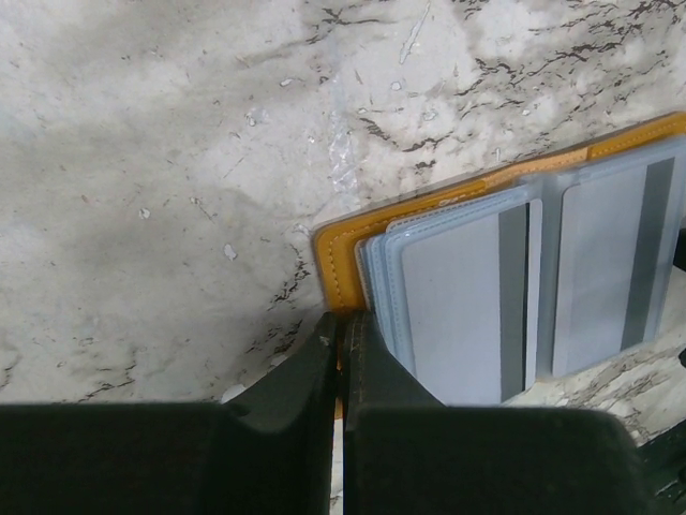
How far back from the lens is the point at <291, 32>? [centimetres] roughly 11.3 cm
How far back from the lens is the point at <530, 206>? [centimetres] roughly 15.3 cm
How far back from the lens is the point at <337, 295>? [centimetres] roughly 14.6 cm
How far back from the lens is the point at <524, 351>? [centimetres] roughly 18.1 cm
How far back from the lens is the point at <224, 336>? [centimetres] roughly 13.9 cm
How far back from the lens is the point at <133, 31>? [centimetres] roughly 10.1 cm
